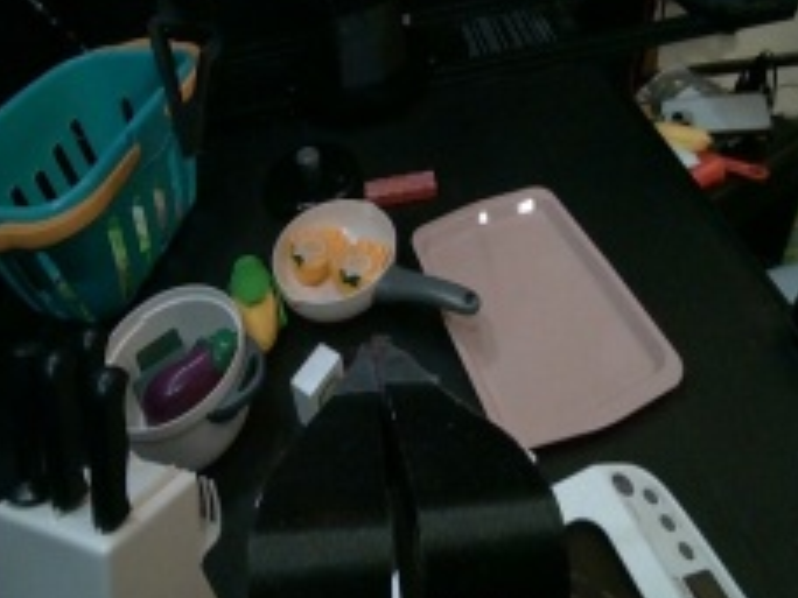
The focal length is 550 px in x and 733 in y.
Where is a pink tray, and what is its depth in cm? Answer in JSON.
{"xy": [558, 347], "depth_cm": 41.3}
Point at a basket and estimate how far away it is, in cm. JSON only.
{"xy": [75, 148], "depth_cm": 59.0}
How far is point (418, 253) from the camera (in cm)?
49.7
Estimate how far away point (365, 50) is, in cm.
65.5
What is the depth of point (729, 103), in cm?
80.9
